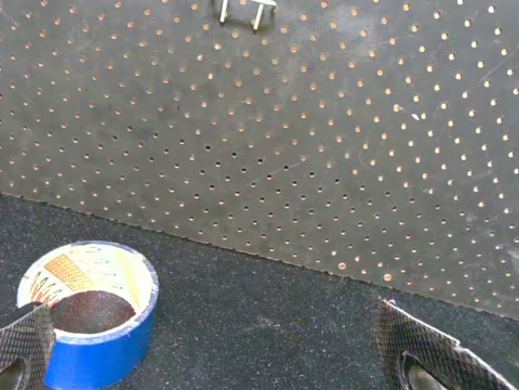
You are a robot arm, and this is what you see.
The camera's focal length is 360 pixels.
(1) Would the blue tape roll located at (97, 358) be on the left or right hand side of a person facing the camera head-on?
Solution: Right.
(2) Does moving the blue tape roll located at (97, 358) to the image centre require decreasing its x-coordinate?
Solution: No.
